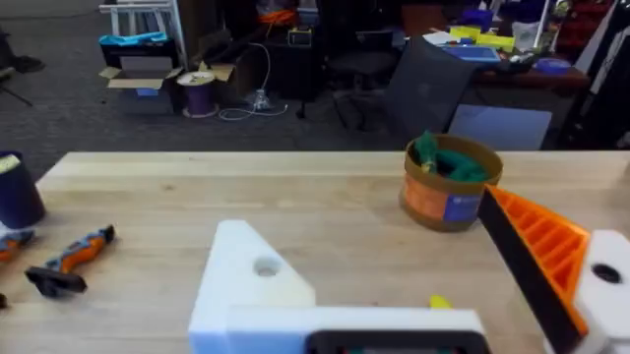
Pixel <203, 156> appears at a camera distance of 718 millimeters.
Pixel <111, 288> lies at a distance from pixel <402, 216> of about 424 millimeters.
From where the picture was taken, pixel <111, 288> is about 461 millimeters away.
